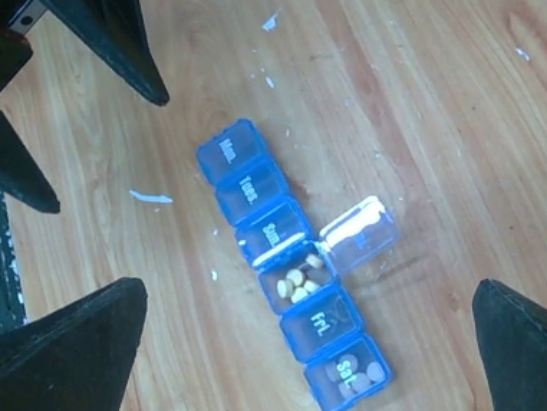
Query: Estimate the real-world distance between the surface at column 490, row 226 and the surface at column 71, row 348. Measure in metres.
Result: 0.229 m
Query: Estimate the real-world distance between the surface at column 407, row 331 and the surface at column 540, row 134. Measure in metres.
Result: 0.126 m
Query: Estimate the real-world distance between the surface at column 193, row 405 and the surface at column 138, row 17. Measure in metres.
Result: 0.210 m
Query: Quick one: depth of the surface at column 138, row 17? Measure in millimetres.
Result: 274 mm
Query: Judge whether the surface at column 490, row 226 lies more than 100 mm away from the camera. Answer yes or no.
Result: yes
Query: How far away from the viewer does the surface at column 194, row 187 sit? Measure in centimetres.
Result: 35.8 cm
